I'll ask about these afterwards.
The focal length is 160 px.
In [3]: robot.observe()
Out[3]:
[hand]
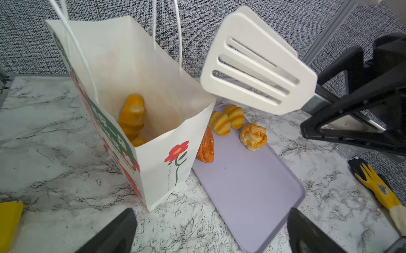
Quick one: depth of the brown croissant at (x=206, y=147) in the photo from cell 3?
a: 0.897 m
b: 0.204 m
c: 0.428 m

c

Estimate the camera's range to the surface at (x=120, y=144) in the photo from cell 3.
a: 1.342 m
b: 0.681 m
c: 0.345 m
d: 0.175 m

d

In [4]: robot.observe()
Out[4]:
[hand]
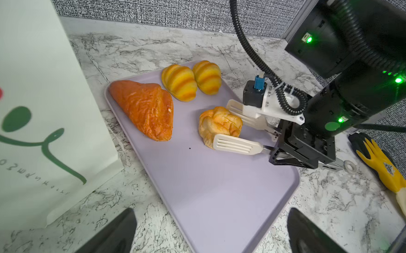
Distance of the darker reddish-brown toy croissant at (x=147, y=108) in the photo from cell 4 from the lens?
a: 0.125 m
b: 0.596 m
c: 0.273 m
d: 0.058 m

c

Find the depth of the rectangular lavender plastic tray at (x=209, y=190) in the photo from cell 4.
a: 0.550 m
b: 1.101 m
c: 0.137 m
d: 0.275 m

d

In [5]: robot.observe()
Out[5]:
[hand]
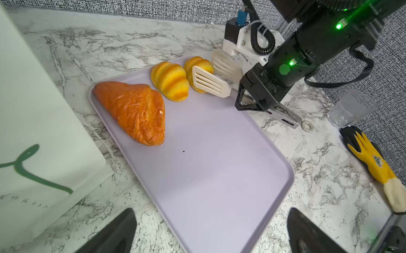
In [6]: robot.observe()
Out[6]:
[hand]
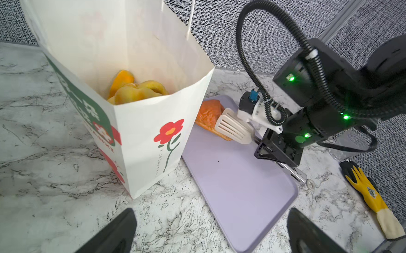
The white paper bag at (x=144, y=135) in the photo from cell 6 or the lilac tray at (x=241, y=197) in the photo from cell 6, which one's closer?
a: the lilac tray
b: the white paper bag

b

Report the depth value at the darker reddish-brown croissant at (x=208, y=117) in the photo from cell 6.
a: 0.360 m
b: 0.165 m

a

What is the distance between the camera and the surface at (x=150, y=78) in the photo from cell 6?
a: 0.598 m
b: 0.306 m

b

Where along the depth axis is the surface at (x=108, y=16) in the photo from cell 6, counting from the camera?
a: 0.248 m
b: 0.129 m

a

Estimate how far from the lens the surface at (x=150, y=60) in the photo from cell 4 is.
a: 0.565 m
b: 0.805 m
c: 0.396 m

c

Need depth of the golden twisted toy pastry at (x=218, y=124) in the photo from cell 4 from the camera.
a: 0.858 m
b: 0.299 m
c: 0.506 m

b

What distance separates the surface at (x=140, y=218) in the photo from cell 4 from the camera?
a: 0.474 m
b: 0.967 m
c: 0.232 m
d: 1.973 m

c

